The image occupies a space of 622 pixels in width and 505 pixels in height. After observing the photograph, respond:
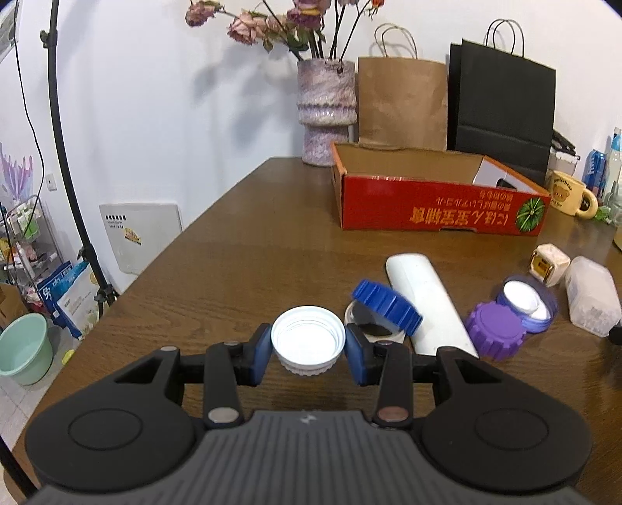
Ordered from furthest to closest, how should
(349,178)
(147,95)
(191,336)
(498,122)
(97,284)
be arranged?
(97,284), (147,95), (498,122), (349,178), (191,336)

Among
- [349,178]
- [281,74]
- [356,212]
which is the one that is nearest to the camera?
[349,178]

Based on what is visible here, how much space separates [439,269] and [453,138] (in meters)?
0.407

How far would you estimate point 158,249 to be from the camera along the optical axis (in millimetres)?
984

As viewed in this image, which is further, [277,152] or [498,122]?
[277,152]

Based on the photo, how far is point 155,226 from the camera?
92.9cm

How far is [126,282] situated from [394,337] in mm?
1326

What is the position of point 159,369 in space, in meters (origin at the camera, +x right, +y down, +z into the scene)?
(-0.047, 0.034, 0.077)

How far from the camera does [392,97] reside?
0.550 m

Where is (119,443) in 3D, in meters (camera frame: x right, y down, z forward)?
(-0.039, 0.038, 0.041)

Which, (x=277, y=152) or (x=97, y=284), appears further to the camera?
(x=97, y=284)

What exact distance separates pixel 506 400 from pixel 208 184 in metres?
0.883

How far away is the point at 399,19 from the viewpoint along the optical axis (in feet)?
1.581

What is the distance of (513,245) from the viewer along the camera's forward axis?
0.328 m

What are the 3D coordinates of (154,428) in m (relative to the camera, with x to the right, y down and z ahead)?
(-0.034, 0.037, 0.048)

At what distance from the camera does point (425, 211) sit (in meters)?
0.338

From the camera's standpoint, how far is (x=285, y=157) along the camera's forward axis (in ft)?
2.288

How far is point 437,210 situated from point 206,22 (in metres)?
0.756

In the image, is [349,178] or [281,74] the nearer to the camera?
[349,178]

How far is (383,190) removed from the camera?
324 millimetres

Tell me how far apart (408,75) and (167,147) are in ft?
2.314

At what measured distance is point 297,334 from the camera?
0.139 meters

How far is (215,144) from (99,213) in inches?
26.18
